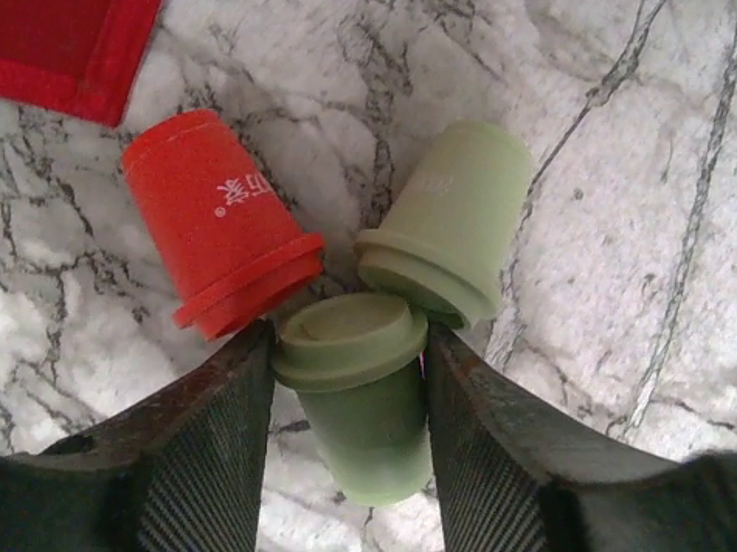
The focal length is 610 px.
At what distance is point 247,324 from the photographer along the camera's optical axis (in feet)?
0.444

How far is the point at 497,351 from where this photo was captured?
168 millimetres

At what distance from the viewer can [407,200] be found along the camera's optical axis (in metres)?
0.138

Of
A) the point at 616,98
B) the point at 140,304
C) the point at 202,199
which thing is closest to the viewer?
the point at 202,199

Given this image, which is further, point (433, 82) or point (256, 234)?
point (433, 82)

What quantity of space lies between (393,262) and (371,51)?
0.058m

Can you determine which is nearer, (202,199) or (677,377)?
(202,199)

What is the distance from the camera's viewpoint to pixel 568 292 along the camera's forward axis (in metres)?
0.171

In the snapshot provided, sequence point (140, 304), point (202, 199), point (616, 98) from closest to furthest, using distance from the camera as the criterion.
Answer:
point (202, 199) → point (140, 304) → point (616, 98)

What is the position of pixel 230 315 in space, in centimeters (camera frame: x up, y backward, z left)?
(-0.8, -12.0, 2.7)

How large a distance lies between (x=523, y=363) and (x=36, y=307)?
12.5 centimetres

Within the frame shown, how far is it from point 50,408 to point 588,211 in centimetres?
14.8

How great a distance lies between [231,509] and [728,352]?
155 millimetres

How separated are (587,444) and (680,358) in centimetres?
12.2

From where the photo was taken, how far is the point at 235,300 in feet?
0.396

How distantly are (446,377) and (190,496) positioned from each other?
0.050 m

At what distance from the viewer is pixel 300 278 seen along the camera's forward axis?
13.0cm

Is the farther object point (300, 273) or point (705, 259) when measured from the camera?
point (705, 259)

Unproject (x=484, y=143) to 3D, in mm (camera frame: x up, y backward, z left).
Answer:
(30, -138, -26)

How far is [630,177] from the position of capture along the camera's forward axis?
172mm

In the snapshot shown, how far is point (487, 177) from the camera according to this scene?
5.36 inches

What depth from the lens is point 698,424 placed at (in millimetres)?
184

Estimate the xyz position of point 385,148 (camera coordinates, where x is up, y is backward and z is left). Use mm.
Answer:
(33, -156, -4)
